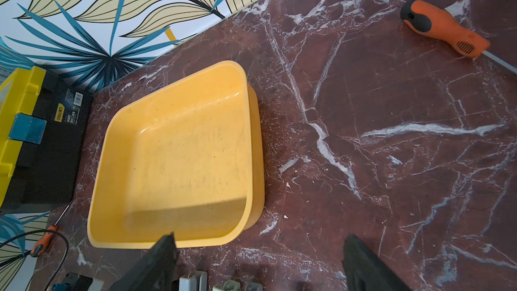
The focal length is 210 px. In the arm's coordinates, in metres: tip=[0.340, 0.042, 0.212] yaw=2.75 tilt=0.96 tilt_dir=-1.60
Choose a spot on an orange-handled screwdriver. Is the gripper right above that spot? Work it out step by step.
Orange-handled screwdriver: at (428, 19)
Where the gripper would land: (332, 232)
Offset right in the picture ~ 0.148 m
Offset up in the picture ~ 0.221 m
Picture right, in the arm's axes = (cos(yaw), sin(yaw)) = (cos(2.75), sin(2.75)) = (-0.924, 0.382)
Picture up, in the arm's axes = (-sin(yaw), cos(yaw)) = (-0.382, -0.924)
Move = offset right * picture right + offset up * picture up = 0.148 * (-0.924, 0.382) + 0.221 * (-0.382, -0.924) = (-0.221, -0.148) m
Target = tip + move = (0.340, 0.042) + (-0.221, -0.148) = (0.119, -0.106) m
Distance to move = sqrt((-0.221)**2 + (-0.148)**2) = 0.266 m
Lined up (within 0.02 m)? 0.266 >= 0.02, so no
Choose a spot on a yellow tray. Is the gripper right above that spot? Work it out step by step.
Yellow tray: at (180, 180)
Where the gripper would land: (332, 232)
Offset right in the picture ~ -0.266 m
Offset up in the picture ~ 0.080 m
Picture right, in the arm's axes = (cos(yaw), sin(yaw)) = (cos(2.75), sin(2.75)) = (-0.924, 0.382)
Picture up, in the arm's axes = (-sin(yaw), cos(yaw)) = (-0.382, -0.924)
Move = offset right * picture right + offset up * picture up = -0.266 * (-0.924, 0.382) + 0.080 * (-0.382, -0.924) = (0.215, -0.176) m
Target = tip + move = (0.340, 0.042) + (0.215, -0.176) = (0.555, -0.134) m
Distance to move = sqrt(0.215**2 + (-0.176)**2) = 0.278 m
Lined up (within 0.02 m)? 0.278 >= 0.02, so no
